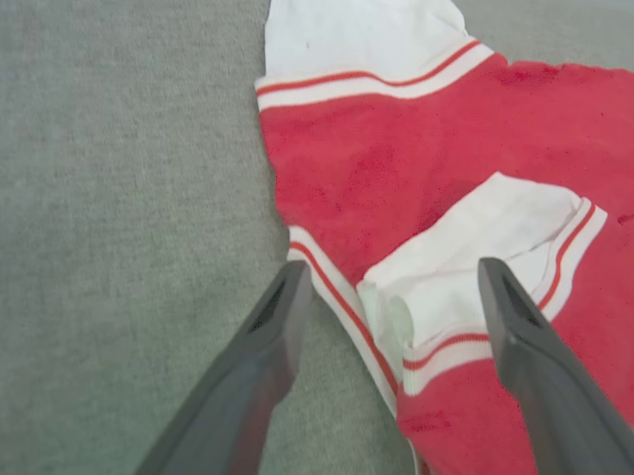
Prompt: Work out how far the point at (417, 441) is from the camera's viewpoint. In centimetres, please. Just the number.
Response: 14.3

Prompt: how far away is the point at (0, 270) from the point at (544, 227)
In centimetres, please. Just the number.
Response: 21.6

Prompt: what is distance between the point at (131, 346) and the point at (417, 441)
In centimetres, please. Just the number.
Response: 10.0

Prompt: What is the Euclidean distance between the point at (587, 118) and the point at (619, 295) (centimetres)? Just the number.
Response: 13.5

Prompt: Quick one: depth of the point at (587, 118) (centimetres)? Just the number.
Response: 25.8

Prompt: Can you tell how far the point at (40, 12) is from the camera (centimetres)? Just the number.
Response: 19.5

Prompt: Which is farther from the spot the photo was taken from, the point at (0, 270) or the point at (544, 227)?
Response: point at (544, 227)

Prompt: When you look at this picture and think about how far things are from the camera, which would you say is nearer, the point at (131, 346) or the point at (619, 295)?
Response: point at (131, 346)

